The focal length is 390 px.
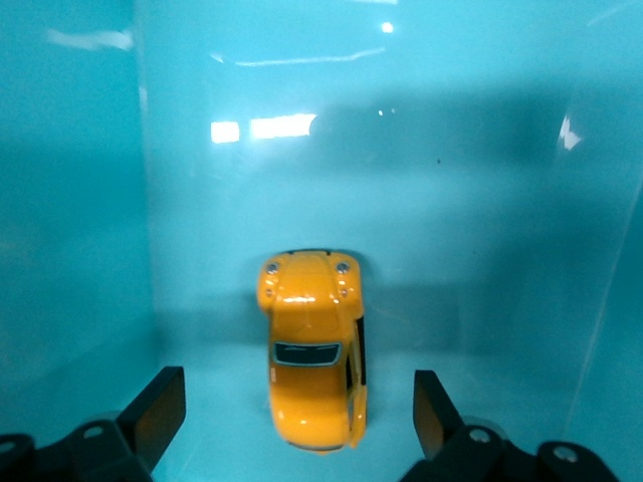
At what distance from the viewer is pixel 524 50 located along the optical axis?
0.521 ft

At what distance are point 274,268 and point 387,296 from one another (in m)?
0.059

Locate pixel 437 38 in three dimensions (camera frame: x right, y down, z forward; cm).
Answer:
(4.7, -8.6, 16.1)

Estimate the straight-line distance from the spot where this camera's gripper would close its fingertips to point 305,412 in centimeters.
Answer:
0.9

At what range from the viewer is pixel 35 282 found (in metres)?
0.141

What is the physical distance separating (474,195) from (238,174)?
0.111 metres

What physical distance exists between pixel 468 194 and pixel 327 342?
92 millimetres

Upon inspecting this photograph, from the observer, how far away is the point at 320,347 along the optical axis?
16.2cm

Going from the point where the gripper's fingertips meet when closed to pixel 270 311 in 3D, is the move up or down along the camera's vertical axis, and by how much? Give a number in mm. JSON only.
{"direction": "up", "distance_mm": 33}

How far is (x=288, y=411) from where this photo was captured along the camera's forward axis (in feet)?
0.544

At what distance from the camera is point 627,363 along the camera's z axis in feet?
0.552

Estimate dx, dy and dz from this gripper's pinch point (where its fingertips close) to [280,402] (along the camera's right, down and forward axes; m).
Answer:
(-0.008, 0.005, 0.002)

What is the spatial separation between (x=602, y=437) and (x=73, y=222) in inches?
9.86

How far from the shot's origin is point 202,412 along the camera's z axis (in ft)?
0.756

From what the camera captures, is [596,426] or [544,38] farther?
[596,426]

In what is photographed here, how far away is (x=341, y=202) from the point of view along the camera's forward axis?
0.608 feet

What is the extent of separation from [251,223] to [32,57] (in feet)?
0.341

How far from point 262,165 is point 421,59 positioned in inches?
3.33

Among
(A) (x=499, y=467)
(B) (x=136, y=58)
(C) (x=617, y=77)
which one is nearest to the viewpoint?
(A) (x=499, y=467)

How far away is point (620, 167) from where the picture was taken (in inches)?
6.47

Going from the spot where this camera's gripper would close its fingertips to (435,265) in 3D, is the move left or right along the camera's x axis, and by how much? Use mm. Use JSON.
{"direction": "right", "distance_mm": 64}

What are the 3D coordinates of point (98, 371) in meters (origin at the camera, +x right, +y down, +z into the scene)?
(-0.102, 0.057, 0.174)

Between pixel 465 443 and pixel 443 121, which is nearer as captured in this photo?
pixel 465 443

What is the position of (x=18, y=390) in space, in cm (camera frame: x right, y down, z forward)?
(-10.9, 5.1, 13.7)

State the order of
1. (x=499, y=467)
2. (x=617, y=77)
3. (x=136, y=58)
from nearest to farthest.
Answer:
(x=499, y=467) < (x=617, y=77) < (x=136, y=58)

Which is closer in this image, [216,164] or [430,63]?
[430,63]

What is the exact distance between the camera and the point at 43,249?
0.469 ft
